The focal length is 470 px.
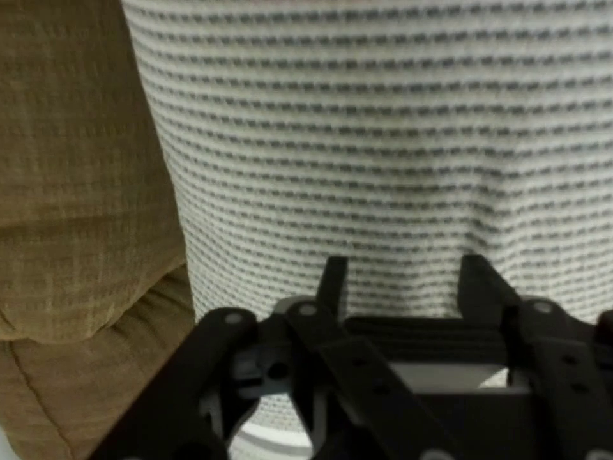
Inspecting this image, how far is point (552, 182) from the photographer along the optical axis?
163 mm

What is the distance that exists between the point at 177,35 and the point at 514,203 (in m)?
0.13

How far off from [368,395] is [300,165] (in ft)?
0.34

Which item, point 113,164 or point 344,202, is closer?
point 344,202

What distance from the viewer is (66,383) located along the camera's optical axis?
51.2 cm

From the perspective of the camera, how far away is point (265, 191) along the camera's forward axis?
0.602ft

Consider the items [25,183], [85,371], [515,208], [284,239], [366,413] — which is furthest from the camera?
[85,371]

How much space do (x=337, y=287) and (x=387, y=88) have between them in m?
0.07

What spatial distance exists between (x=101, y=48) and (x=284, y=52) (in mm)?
237

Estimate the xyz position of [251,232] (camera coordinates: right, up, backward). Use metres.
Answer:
(-0.023, -0.001, -0.199)

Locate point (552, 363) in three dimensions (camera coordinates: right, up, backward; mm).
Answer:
(49, -27, -93)

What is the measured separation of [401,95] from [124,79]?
268mm

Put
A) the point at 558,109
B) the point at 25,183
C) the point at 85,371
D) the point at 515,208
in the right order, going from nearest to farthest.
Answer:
the point at 558,109 → the point at 515,208 → the point at 25,183 → the point at 85,371

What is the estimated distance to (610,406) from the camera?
0.08m

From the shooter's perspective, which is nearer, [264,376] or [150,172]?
[264,376]

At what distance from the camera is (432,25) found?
0.448ft

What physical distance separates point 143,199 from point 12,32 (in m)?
0.15

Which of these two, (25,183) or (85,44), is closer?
(85,44)

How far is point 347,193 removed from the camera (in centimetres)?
17.4

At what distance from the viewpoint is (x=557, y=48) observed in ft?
0.45

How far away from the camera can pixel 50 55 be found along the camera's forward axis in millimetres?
321

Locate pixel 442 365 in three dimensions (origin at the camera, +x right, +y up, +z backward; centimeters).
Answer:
(3.6, -3.6, -12.4)

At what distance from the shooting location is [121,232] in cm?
42.4
